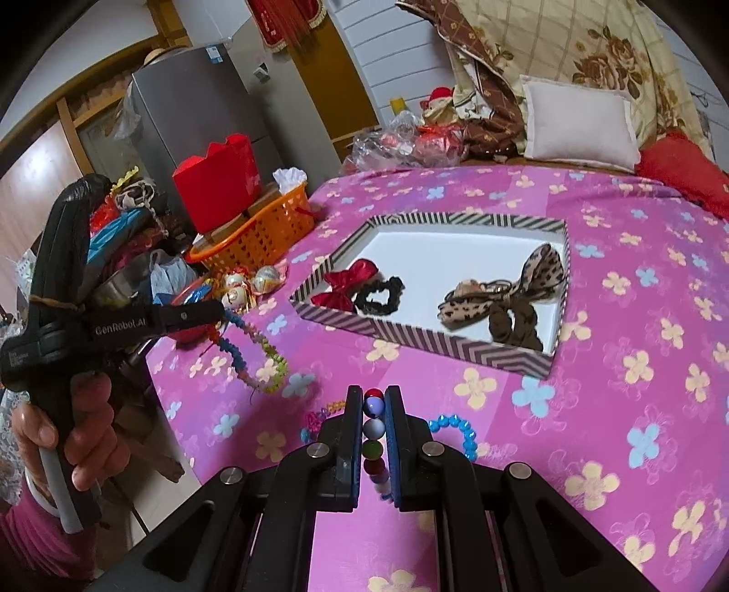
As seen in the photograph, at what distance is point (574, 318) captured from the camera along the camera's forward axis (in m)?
0.229

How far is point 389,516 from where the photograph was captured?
0.573 ft

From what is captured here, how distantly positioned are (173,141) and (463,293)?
1325 millimetres

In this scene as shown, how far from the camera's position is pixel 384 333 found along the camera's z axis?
0.962ft

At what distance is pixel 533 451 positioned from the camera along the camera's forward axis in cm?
16.8

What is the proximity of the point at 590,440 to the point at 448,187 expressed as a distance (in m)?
0.551

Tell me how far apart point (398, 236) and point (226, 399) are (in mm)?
368

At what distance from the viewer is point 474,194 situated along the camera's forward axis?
0.499 metres

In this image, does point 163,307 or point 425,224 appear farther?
point 425,224

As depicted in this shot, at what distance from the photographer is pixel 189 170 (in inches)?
16.00

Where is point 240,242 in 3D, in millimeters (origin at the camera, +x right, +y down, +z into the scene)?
(-252, -161, 505)

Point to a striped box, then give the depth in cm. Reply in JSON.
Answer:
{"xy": [501, 355], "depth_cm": 21.2}

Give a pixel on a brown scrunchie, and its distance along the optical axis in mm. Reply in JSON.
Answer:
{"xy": [515, 324], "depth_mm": 229}

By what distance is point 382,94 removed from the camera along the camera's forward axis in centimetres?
96.6

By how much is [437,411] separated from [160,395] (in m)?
0.479

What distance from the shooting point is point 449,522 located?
4.6 cm

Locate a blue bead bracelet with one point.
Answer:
(457,422)

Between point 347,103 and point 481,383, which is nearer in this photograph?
point 481,383

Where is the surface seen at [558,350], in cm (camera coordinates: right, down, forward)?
(17.8, 2.5, 21.6)
